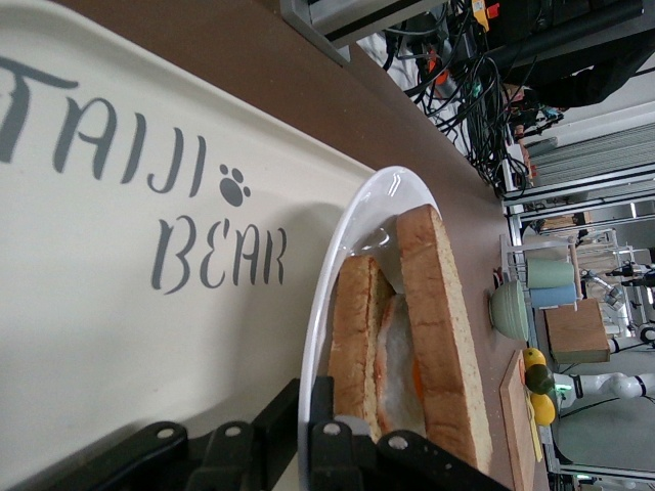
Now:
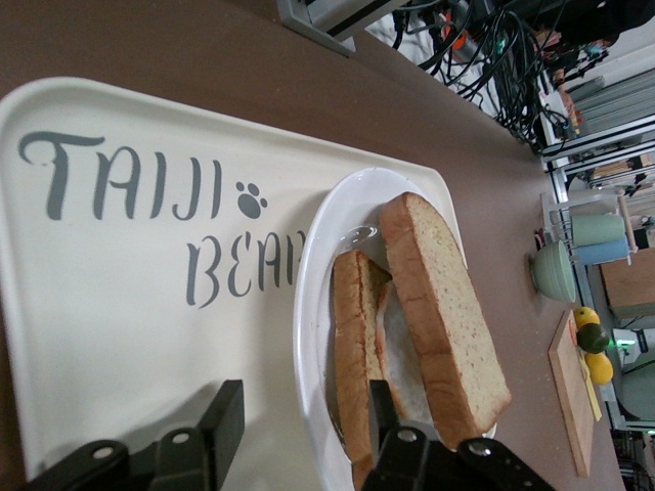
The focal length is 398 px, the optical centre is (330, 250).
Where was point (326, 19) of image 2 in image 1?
[327, 22]
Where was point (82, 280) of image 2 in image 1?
[27, 239]
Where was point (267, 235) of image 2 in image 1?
[247, 227]
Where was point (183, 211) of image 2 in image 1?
[159, 183]
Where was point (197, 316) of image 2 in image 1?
[160, 303]
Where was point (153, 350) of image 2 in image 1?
[104, 335]
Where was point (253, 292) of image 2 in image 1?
[226, 285]
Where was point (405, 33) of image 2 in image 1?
[395, 57]
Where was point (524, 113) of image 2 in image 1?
[491, 157]
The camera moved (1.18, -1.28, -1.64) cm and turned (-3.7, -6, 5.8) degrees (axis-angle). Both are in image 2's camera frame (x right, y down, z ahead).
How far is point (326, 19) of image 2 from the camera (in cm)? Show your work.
In image 1: (327, 22)
Lens distortion: small
With the camera's turn undone = (327, 22) rotated by (3.7, 6, -5.8) degrees = (344, -14)
Parallax in y = -14 - 19 = -33 px
Pixels from centre = -14 - 250 = -264 px
Depth = (focal length * move down - pixels from centre * move ahead) / parallax = (398 * (-1.28) - (-264) * (-1.64)) / (-33) = (-509.44 - 432.96) / (-33) = -942.4 / (-33) = 28.6 cm
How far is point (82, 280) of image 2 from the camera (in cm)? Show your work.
In image 1: (27, 239)
Lens distortion: small
With the camera's turn undone = (27, 239) rotated by (3.7, 6, -5.8) degrees = (87, 242)
Parallax in y = 242 - 280 = -38 px
Pixels from centre = 242 - 250 = -8 px
Depth = (focal length * move down - pixels from centre * move ahead) / parallax = (398 * (-1.28) - (-8) * (-1.64)) / (-38) = (-509.44 - 13.12) / (-38) = -522.56 / (-38) = 13.8 cm
